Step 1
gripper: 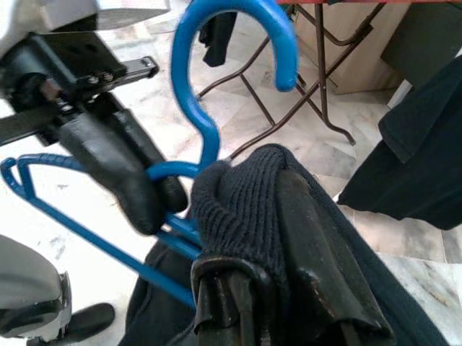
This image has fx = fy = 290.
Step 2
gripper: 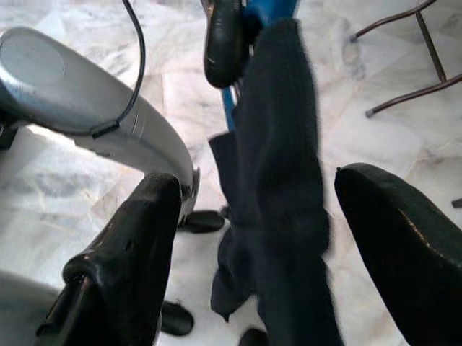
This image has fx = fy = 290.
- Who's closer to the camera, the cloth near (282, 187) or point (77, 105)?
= cloth near (282, 187)
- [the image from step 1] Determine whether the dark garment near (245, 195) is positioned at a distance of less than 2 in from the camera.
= no
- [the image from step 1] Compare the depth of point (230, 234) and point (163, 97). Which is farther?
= point (163, 97)
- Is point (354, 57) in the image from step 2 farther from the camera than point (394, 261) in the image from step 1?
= yes
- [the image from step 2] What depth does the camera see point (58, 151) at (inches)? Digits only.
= 40.7
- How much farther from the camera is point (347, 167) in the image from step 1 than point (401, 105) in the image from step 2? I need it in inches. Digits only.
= 6.1
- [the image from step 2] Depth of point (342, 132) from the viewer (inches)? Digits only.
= 38.8
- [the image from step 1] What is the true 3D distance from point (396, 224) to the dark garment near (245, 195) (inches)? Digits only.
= 45.3
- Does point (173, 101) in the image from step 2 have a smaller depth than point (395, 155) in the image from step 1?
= no
